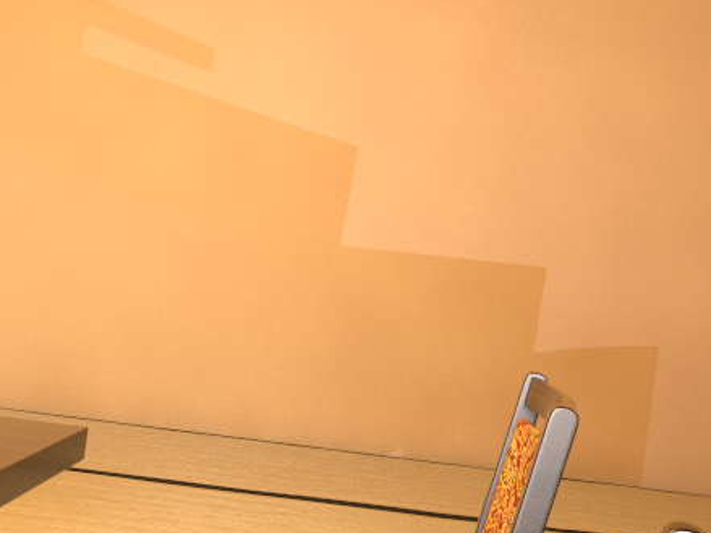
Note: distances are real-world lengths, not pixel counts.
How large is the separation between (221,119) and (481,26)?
0.94m

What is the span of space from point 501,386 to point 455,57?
3.69 feet

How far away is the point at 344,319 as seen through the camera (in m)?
4.88

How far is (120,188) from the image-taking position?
4926mm

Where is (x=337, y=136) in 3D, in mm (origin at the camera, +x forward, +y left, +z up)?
(4882, 59, 441)

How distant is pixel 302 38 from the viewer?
16.0ft

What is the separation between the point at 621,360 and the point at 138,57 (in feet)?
6.34

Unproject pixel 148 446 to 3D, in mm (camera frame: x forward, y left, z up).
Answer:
(4498, 628, -545)

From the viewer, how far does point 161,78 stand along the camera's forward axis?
4.91 m

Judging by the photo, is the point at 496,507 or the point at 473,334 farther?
the point at 473,334

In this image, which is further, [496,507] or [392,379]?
[392,379]

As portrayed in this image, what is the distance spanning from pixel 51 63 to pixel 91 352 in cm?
99

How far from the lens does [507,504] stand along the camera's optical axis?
1.91 meters

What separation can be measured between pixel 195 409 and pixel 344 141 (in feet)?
3.37

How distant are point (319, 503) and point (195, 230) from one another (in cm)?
136

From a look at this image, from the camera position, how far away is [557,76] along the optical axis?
483 centimetres

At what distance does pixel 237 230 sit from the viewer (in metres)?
4.90

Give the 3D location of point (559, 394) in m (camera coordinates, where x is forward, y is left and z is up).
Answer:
(1.82, -0.26, -0.16)

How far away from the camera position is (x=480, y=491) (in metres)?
4.36

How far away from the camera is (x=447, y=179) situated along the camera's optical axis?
486cm

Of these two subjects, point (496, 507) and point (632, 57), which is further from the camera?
point (632, 57)
